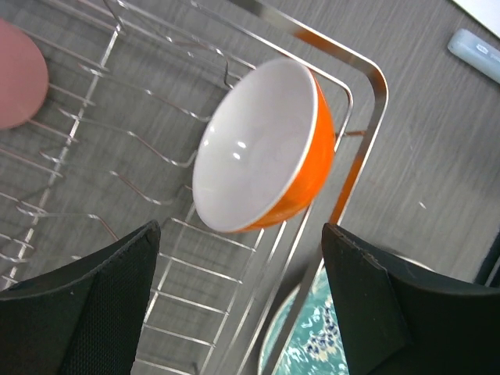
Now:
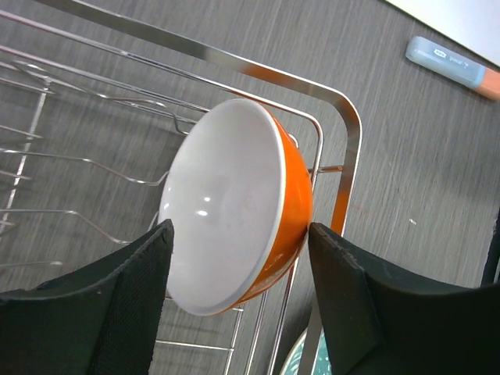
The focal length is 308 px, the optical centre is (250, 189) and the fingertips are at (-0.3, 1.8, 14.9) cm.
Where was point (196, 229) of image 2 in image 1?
[229, 167]
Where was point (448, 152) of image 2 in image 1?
[470, 147]
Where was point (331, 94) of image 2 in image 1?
[368, 66]
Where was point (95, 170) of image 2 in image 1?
[147, 108]
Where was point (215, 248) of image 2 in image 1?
[243, 183]
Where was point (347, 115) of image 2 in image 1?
[377, 86]
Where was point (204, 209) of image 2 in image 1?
[238, 152]
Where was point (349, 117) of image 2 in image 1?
[378, 87]
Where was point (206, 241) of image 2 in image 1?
[236, 178]
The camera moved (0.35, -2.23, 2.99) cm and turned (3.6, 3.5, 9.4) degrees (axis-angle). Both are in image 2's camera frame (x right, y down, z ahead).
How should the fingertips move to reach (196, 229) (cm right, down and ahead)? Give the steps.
Match in image 1: (229, 167)
Lens distortion: small
With the camera's turn undone = (229, 167) rotated by (-3.6, -3.5, -9.4) degrees = (208, 192)
Disparity in y = 192 − 229 = -37 px
Pixels from centre = 192 − 189 = 3 px
Depth = (focal length × move down − pixels from centre × move ahead) ÷ disparity = (308 × (-2.23) − 3 × 2.99) ÷ (-37) = (-686.84 − 8.97) ÷ (-37) = -695.81 ÷ (-37) = 18.8 cm
Right of the camera = (x − centre x) × depth ÷ focal length = (196 − 250) × 18.8 ÷ 308 = -3.3 cm
Down from the camera = (y − centre y) × depth ÷ focal length = (229 − 189) × 18.8 ÷ 308 = 2.4 cm
From the fingertips = (right, down, depth) − fingertips = (-3.3, 2.4, 18.8) − (-0.3, 1.8, 14.9) = (-3.0, 0.6, 3.9) cm
Would the fingertips close on that exact spot? no
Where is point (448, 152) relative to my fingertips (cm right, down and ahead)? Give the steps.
Match in image 1: (470, 147)
Lens distortion: small, but there's too little parallax to triangulate reliably
Depth ≈ 30.6 cm
Right of the camera ≈ 19.9 cm
Down from the camera ≈ -3.7 cm
From the fingertips = (right, down, depth) − fingertips = (19.9, -3.7, 30.6) − (-0.3, 1.8, 14.9) = (20.2, -5.5, 15.7) cm
Would the fingertips close on that exact spot? no
